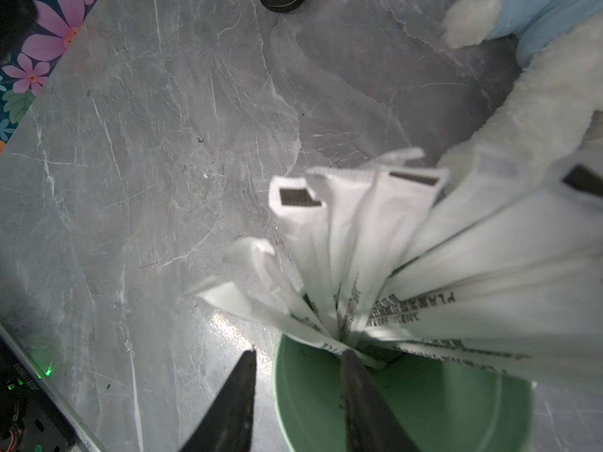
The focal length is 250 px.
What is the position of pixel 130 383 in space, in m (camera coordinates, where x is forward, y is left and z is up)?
(0.291, 0.199, -0.171)

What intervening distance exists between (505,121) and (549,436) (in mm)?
251

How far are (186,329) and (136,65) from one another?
1.080ft

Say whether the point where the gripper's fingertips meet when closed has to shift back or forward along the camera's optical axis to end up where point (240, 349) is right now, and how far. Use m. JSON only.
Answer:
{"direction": "forward", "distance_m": 0.179}

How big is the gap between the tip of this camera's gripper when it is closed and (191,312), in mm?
231

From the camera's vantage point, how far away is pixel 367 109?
276 millimetres

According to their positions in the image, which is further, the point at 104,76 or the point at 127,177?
the point at 104,76

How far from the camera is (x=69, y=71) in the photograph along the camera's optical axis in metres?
0.35

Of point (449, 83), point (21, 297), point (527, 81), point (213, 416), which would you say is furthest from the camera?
point (21, 297)

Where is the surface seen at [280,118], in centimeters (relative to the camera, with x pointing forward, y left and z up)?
(29.1, 2.4, 11.6)

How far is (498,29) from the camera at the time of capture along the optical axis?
0.689 ft

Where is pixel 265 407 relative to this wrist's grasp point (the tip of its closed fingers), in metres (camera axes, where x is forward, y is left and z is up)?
(0.169, 0.034, -0.127)

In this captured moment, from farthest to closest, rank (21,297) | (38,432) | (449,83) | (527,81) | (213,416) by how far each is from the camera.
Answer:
(21,297) > (38,432) > (449,83) > (527,81) > (213,416)

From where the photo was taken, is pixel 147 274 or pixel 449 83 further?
pixel 147 274

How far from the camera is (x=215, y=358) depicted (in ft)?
0.91

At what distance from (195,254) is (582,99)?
36.0 cm

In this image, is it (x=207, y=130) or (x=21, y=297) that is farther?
(x=21, y=297)

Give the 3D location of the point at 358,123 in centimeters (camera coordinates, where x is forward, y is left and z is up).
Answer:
(27.6, -6.2, 10.4)

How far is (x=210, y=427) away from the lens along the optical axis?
0.06 metres

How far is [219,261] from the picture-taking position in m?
0.29

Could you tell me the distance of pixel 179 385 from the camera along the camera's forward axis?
0.28 metres

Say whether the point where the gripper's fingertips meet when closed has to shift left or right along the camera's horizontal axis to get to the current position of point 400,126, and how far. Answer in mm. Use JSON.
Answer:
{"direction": "right", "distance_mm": 107}

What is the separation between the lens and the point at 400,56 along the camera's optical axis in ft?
0.90

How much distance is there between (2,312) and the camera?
0.33m

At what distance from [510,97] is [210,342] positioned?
35.4cm

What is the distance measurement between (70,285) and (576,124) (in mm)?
530

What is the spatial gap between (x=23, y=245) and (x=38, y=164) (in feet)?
0.35
